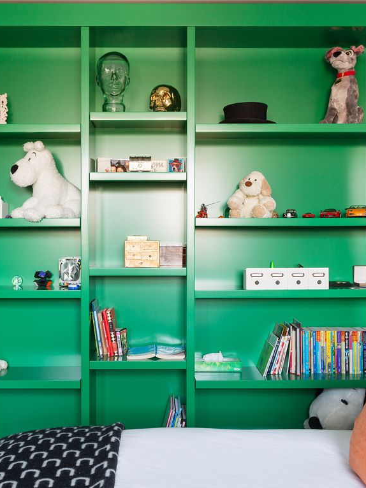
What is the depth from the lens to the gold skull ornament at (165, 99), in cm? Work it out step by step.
Edge pixels: (149, 98), (180, 98)
True size across the line of sight ≈ 14.9 cm
Size in pixels = 180 - 149 = 31 px
Focal length ≈ 520 px
Distance = focal length * true size / size in pixels = 520 * 14.9 / 31 = 249.9 cm
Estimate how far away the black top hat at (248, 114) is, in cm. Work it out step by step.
Edge pixels: (220, 122), (275, 122)
True size across the line of sight ≈ 25.3 cm
Size in pixels = 275 - 220 = 55 px
Distance = focal length * true size / size in pixels = 520 * 25.3 / 55 = 239.2 cm
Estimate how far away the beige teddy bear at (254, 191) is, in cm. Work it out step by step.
Edge pixels: (226, 202), (276, 202)
True size across the line of sight ≈ 24.1 cm
Size in pixels = 276 - 226 = 50 px
Distance = focal length * true size / size in pixels = 520 * 24.1 / 50 = 250.6 cm
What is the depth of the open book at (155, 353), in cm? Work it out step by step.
Edge pixels: (127, 352), (185, 352)
True size across the line of sight ≈ 27.9 cm
Size in pixels = 185 - 127 = 58 px
Distance = focal length * true size / size in pixels = 520 * 27.9 / 58 = 250.1 cm
